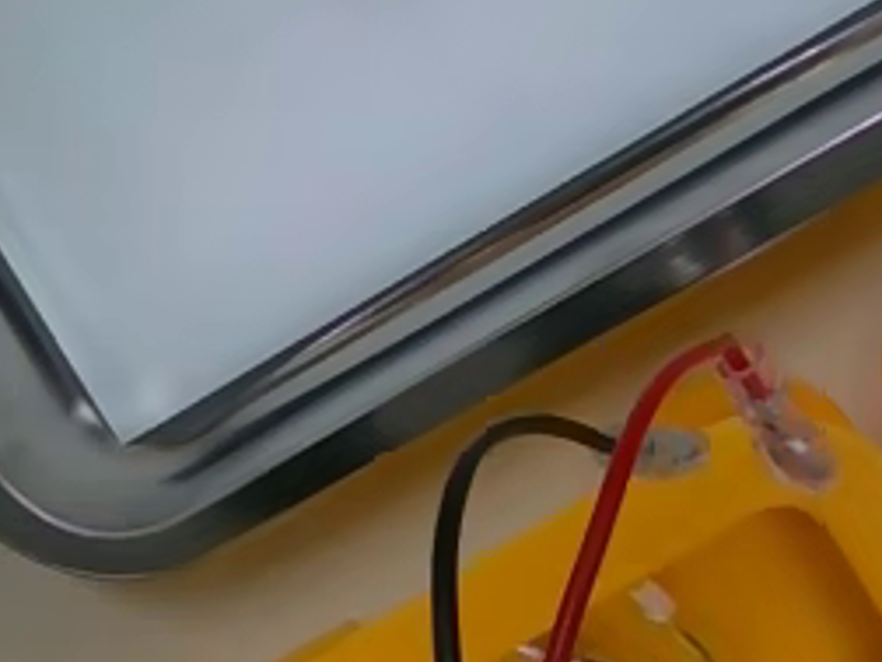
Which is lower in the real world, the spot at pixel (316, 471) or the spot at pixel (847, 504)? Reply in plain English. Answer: It's the spot at pixel (316, 471).
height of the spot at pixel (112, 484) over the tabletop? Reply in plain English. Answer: Its height is 1.9 centimetres.
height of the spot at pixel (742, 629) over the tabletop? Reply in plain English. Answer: It's 0.0 centimetres up.
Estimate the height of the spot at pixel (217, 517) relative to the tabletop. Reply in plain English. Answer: It's 3.1 centimetres up.
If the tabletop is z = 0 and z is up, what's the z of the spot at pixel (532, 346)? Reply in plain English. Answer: Its height is 3.1 centimetres.
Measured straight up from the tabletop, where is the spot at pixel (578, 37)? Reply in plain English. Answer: It's 0.0 centimetres up.
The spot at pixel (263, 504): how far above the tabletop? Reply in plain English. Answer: Its height is 3.1 centimetres.
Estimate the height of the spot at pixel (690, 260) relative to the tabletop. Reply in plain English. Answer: It's 3.0 centimetres up.
